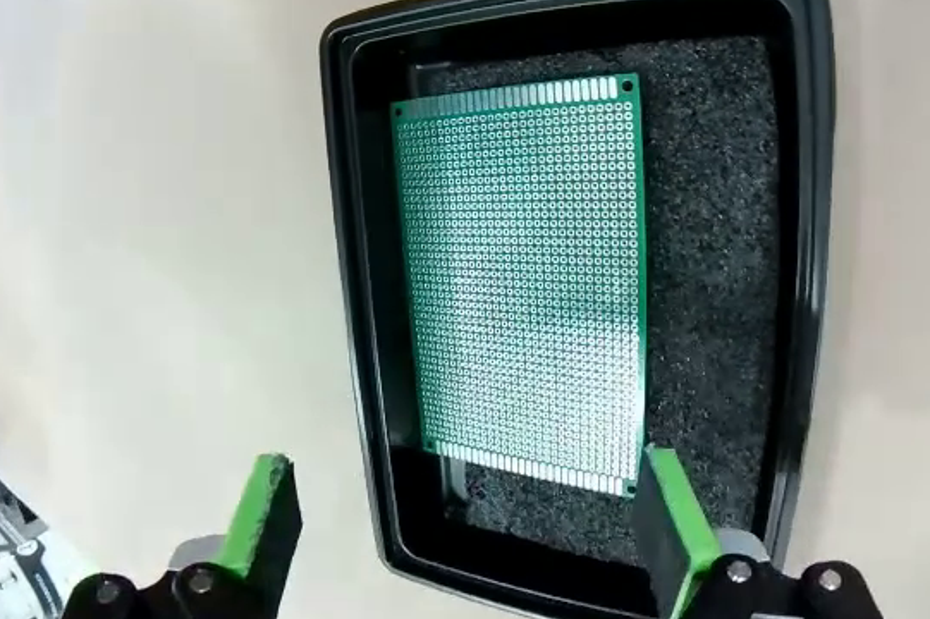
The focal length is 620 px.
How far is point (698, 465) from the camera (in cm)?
16.4
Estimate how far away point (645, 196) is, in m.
0.157
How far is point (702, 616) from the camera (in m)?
0.078
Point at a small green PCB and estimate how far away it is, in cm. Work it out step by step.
Location: (521, 203)
Edge pixels: (515, 87), (531, 475)
Size in the image = √((531 - 515)² + (475 - 87)²) = 388 px
Physical size ≈ 11.9 cm
Depth = focal length · physical size / size in the image = 620 · 11.9 / 388 = 19.0 cm
